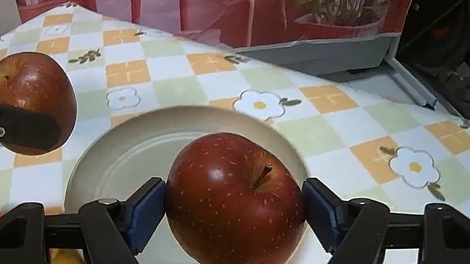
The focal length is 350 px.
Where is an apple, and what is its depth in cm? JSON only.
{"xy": [233, 200], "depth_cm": 11.7}
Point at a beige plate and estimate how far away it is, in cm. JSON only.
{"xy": [141, 149], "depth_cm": 31.8}
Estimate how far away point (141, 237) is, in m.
0.101
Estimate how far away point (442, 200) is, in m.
0.279
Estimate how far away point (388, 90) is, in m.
1.227
